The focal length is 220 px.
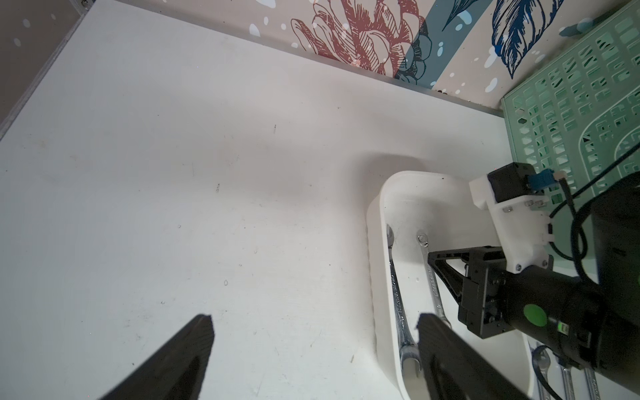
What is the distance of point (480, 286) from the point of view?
21.4 centimetres

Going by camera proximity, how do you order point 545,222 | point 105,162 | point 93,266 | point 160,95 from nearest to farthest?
point 545,222 < point 93,266 < point 105,162 < point 160,95

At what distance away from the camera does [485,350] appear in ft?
0.916

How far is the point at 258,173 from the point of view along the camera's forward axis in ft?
1.035

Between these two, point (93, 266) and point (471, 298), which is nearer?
point (471, 298)

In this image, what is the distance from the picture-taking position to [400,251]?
0.323 meters

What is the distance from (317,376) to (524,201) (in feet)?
0.892

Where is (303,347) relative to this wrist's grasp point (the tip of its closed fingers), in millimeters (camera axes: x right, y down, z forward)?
(-16, 113, 164)

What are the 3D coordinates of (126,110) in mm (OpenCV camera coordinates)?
(-257, -108, 303)

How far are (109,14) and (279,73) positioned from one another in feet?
0.880

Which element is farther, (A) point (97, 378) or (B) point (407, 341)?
(B) point (407, 341)

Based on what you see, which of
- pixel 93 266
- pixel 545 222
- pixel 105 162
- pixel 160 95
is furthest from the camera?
pixel 160 95

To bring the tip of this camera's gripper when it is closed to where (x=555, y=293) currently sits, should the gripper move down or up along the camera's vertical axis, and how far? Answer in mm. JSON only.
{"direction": "down", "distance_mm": 22}

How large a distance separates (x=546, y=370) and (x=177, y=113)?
2.033ft

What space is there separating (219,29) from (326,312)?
461 mm

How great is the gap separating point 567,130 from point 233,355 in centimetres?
57.4

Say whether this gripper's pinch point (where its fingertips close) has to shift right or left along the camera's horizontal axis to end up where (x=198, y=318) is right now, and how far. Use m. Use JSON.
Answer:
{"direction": "left", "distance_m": 0.047}

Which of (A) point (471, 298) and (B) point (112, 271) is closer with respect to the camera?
(A) point (471, 298)

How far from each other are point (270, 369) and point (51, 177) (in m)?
0.324

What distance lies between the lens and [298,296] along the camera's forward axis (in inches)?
10.82

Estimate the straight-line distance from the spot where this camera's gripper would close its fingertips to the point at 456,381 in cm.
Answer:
5.1

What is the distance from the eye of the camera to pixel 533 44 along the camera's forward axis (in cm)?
40.4

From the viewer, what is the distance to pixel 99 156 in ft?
0.909

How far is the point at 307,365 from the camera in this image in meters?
0.254

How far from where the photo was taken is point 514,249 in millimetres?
209

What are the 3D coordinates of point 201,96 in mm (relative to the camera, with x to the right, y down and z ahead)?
(-172, -139, 336)

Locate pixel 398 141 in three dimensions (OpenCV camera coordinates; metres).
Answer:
(0.142, -0.088, 0.390)
